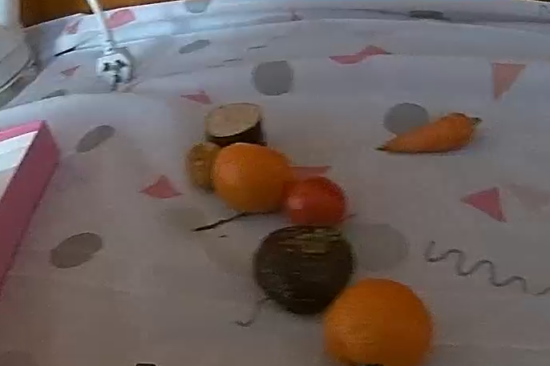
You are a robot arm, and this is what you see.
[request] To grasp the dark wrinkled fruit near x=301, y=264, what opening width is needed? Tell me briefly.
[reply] Approximately 4.2 cm.
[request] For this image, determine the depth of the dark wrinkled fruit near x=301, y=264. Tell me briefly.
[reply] About 20.4 cm from the camera.
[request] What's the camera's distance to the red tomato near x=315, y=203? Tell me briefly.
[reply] 23.3 cm, roughly.
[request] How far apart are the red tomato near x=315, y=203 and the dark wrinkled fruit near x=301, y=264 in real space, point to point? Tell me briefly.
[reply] Close to 4.2 cm.
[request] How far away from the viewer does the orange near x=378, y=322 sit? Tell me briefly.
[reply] I'd say 16.5 cm.
